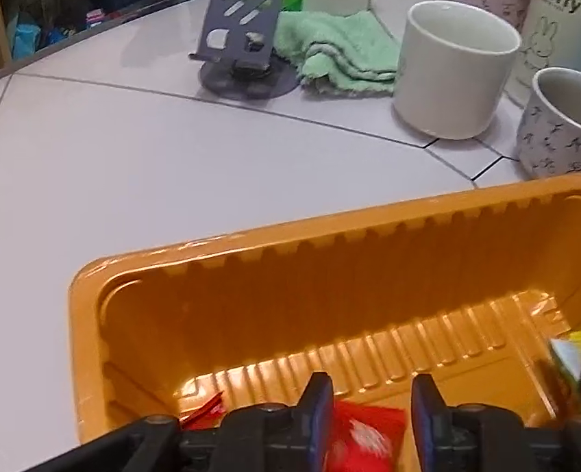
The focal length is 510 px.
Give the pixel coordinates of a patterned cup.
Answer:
(580, 121)

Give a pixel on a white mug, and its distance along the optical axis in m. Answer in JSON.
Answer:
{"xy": [453, 76], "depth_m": 0.319}

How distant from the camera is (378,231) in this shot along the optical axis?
0.726 ft

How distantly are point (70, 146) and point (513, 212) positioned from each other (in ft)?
1.007

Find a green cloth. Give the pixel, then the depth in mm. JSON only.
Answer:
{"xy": [340, 49], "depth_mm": 386}

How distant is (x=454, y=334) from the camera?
0.258 meters

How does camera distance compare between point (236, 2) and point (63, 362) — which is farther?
point (236, 2)

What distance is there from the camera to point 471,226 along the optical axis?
0.769ft

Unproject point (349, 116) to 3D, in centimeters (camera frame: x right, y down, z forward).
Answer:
(4.3, -9.3, 38.6)

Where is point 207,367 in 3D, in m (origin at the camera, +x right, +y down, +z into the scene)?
(-0.041, 0.062, 0.240)

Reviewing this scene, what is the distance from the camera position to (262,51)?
36.3 centimetres

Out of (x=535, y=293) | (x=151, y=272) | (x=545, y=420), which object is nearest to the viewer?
(x=151, y=272)

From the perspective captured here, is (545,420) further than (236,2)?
No

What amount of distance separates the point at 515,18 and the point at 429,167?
17.0cm

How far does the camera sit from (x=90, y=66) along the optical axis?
1.425 feet

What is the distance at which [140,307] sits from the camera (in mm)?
208

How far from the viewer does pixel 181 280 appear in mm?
208

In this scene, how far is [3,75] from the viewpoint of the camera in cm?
43.2

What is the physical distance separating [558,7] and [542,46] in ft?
0.129

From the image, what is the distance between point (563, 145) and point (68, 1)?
1.181 m

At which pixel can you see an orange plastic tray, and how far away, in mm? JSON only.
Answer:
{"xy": [320, 264], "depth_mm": 222}

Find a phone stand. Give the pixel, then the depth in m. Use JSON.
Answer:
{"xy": [244, 32], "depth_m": 0.364}

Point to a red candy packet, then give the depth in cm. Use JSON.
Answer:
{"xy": [364, 466], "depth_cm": 18.0}
